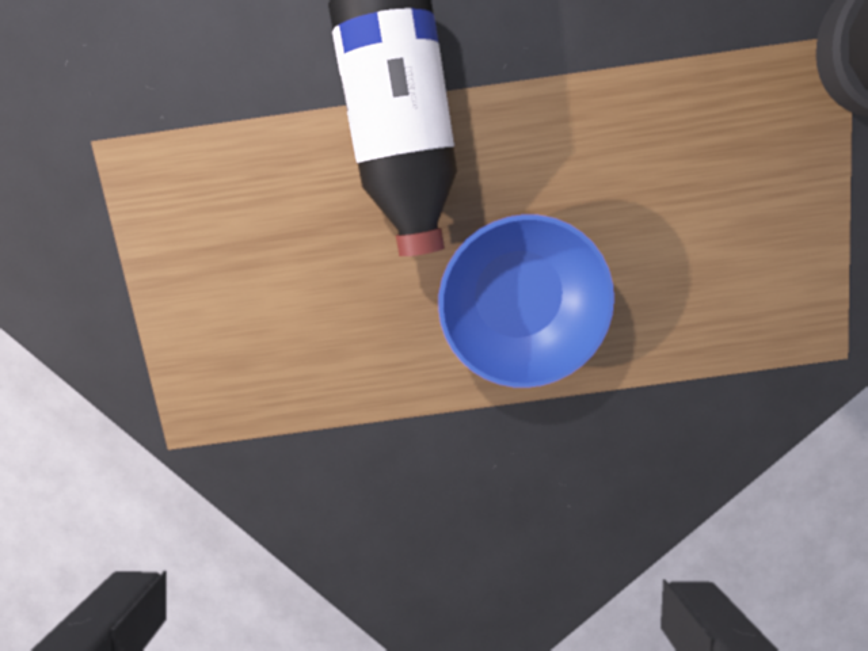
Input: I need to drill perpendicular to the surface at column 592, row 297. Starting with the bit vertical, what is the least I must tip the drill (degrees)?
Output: Approximately 56 deg
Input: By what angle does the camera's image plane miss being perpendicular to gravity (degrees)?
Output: Approximately 13 deg
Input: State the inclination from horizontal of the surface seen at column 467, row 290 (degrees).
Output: Approximately 36 deg
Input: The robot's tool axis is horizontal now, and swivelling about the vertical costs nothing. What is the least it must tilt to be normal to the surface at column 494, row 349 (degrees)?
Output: Approximately 48 deg
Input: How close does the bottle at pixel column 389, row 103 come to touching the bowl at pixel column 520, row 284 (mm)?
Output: Approximately 7mm
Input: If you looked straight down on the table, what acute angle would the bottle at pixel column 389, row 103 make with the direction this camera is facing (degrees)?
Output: Approximately 5 deg
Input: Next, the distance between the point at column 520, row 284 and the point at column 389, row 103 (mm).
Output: Approximately 153mm
